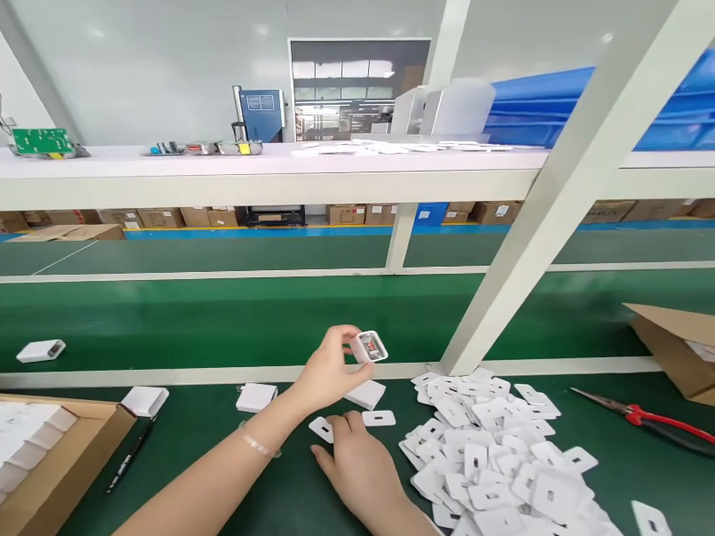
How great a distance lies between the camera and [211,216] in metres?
3.185

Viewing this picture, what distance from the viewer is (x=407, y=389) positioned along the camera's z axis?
1.607ft

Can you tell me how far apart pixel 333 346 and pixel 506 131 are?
1.961ft

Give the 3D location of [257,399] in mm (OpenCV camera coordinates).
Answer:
(-159, 278, 417)

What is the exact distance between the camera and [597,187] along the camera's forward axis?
304mm

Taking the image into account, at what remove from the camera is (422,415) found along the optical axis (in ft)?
1.451

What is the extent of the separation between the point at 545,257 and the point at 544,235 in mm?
40

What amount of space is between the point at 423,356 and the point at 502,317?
2.439ft

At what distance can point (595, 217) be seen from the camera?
12.909 ft

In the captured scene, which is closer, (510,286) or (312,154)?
(312,154)

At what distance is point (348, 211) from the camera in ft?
10.952

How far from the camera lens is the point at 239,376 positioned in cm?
45.9

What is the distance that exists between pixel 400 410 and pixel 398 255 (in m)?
0.531

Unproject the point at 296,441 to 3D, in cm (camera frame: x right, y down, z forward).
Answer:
(-8.9, 33.6, 38.4)

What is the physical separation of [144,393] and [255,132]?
3.163 m

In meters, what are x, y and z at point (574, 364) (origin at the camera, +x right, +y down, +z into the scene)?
(0.404, 0.244, 0.588)

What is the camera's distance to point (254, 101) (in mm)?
2514

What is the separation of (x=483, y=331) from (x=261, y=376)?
37.6 cm

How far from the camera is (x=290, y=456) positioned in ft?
1.209
